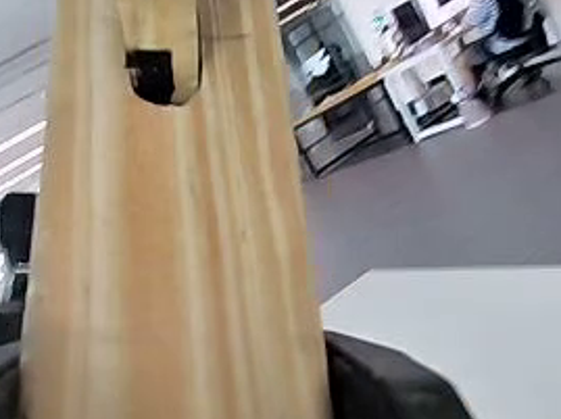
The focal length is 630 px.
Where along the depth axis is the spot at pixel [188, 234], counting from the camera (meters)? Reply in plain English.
I'd estimate 0.083 metres.

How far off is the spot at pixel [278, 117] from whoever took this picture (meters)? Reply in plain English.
Its depth is about 0.095 metres.

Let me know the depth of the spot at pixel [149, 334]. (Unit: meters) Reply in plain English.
0.078 metres.

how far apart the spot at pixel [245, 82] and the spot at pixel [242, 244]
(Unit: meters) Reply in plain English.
Roughly 0.025 metres in a straight line.

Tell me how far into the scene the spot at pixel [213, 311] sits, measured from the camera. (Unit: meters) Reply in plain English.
0.080 metres, roughly.

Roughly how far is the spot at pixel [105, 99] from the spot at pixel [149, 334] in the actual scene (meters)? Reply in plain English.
0.034 metres or so.

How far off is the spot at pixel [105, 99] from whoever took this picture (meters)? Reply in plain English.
0.088 metres.

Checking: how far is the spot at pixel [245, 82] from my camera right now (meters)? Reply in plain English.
Roughly 0.094 metres.

